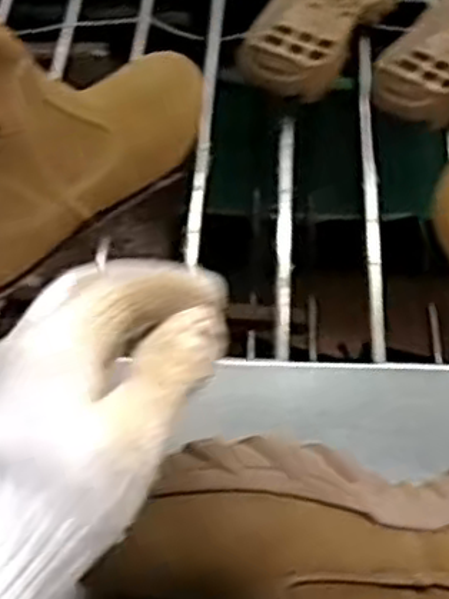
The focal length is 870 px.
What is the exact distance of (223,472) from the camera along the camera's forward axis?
0.40 metres

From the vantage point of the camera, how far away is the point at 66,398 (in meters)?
0.32

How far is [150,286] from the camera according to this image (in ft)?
1.16

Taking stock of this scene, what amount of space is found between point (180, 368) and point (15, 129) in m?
0.33

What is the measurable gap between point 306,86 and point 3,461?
53.2cm

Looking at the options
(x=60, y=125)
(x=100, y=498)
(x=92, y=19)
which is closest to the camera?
(x=100, y=498)

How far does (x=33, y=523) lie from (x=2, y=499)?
1.4 cm

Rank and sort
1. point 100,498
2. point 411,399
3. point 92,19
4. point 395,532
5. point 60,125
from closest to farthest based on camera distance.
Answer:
point 100,498 → point 395,532 → point 411,399 → point 60,125 → point 92,19

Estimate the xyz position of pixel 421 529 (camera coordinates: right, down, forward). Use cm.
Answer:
(9.1, 10.6, 39.6)

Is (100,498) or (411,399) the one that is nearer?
(100,498)

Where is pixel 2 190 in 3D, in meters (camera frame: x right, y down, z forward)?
(-0.151, -0.073, 0.605)

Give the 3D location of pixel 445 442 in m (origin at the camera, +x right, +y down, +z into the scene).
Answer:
(0.136, 0.089, 0.532)

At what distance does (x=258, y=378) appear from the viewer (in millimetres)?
560

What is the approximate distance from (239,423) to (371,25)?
458 mm

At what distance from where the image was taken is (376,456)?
535 mm

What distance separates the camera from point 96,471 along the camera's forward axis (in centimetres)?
31.0

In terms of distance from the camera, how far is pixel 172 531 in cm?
40.3

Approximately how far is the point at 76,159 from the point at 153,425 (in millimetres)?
353

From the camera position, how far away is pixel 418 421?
539mm

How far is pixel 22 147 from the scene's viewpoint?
60.7 centimetres

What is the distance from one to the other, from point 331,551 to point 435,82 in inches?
19.66
